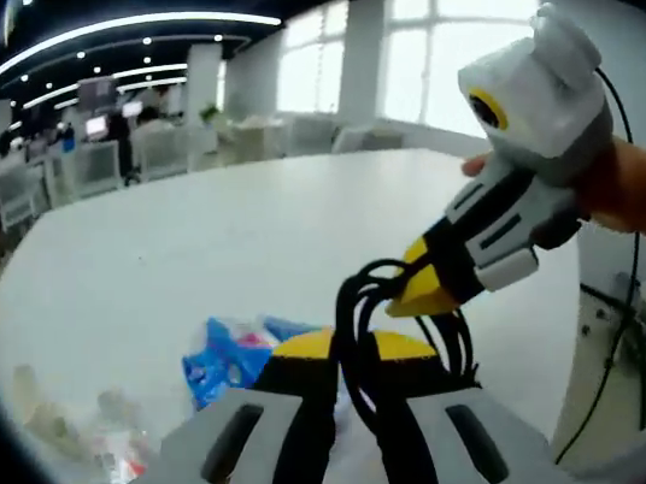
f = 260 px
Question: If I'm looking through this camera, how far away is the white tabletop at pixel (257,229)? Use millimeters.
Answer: 503 mm

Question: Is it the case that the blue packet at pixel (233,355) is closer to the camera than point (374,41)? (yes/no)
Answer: yes

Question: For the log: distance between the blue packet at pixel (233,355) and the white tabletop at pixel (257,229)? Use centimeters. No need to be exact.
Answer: 34 cm

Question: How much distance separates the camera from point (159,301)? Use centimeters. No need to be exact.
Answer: 30 cm

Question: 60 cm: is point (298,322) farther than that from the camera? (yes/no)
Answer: no

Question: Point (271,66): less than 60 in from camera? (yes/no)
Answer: no

